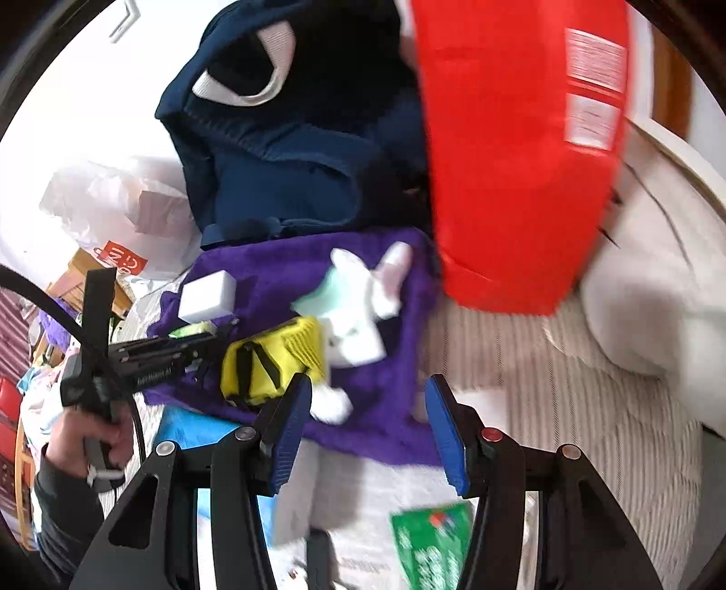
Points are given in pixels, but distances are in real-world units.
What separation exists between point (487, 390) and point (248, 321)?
0.26 meters

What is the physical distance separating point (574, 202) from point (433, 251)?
5.98 inches

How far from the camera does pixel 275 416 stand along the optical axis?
3.34 inches

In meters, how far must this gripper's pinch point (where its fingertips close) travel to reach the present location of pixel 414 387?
0.07

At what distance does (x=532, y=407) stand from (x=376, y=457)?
129 millimetres

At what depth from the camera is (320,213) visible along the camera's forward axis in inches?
12.74

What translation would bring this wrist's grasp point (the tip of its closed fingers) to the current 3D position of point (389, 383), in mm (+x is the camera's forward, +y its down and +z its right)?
(81, 21, 15)

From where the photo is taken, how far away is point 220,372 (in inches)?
10.18

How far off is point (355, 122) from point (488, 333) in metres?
0.25

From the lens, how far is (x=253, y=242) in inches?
13.39

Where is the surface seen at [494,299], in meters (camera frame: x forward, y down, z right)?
(0.220, -0.008, 0.107)

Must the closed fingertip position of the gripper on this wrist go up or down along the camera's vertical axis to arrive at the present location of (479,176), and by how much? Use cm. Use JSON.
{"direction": "up", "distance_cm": 11.2}

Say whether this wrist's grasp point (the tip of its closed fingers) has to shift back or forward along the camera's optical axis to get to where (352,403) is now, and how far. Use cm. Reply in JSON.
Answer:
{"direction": "forward", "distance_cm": 9.1}

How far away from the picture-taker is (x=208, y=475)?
2.43 inches

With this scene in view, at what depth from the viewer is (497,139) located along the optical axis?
0.11 metres

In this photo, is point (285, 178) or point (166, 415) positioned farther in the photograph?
point (285, 178)

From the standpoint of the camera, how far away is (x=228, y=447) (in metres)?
0.07

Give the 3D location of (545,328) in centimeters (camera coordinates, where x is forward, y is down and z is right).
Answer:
(22.0, 1.8, 16.2)

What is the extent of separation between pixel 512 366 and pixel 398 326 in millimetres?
105

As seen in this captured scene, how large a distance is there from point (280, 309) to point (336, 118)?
0.730ft

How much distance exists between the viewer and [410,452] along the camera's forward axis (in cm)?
17.1

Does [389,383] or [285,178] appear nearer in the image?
[389,383]

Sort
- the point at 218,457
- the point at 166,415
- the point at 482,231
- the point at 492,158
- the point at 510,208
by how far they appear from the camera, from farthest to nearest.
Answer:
the point at 166,415 → the point at 482,231 → the point at 510,208 → the point at 492,158 → the point at 218,457

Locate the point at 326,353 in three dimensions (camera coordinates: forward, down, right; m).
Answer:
(0.228, 0.037, -0.036)

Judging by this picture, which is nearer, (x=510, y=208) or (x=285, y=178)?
(x=510, y=208)

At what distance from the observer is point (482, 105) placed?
10.2cm

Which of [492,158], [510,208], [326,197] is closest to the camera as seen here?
[492,158]
